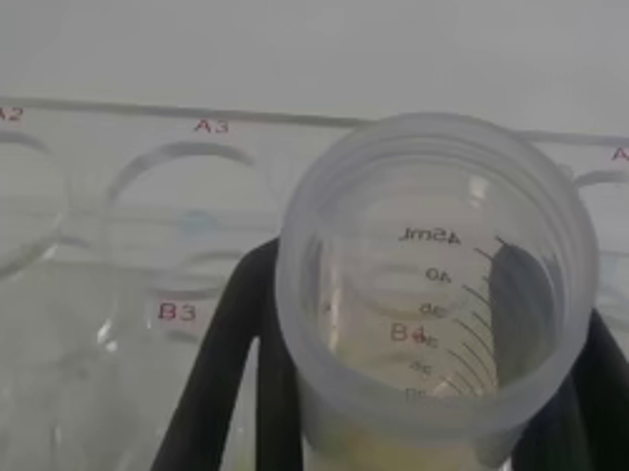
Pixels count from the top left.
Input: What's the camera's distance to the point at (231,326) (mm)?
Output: 108 mm
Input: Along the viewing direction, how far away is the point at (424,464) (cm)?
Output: 9.6 cm
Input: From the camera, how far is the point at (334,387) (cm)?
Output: 8.8 cm
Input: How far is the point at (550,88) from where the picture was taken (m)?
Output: 0.244 m
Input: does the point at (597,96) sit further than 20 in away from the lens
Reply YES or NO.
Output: NO
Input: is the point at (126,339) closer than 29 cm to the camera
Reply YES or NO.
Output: YES
